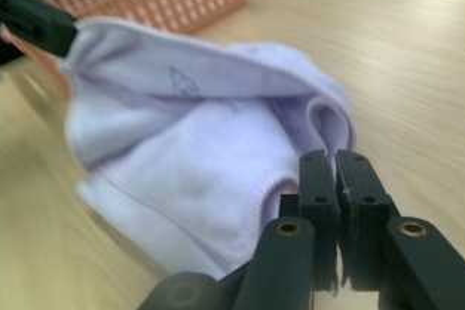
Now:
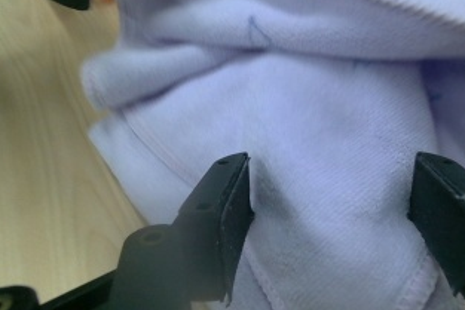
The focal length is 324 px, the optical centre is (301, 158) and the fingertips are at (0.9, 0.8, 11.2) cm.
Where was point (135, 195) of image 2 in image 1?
[117, 222]
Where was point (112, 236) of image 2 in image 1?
[95, 261]
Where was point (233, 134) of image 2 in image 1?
[172, 165]
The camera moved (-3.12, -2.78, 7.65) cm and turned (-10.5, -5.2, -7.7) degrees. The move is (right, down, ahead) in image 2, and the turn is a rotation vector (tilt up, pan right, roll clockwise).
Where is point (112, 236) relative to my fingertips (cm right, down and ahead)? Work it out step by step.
Match in image 1: (95, 261)
Lens distortion: small
Corrected for the turn = (95, 261) rotated by (10.5, 5.2, 7.7) degrees = (133, 171)
Parallax in y = 171 - 236 = -65 px
Pixels from centre = 171 - 158 = 13 px
Depth = (focal length × move down - pixels from centre × move ahead) / parallax = (324 × (-2.78) - 13 × 7.65) / (-65) = (-900.72 - 99.45) / (-65) = -1000.17 / (-65) = 15.4 cm
Right of the camera = (x - centre x) × depth / focal length = (112 - 301) × 15.4 / 324 = -9.0 cm
Down from the camera = (y - centre y) × depth / focal length = (236 - 158) × 15.4 / 324 = 3.7 cm
Offset = (right, down, depth) - fingertips = (-9.0, 3.7, 15.4) - (0.9, 0.8, 11.2) = (-9.9, 2.9, 4.2) cm
If I closed now, would that point be between the fingertips? no
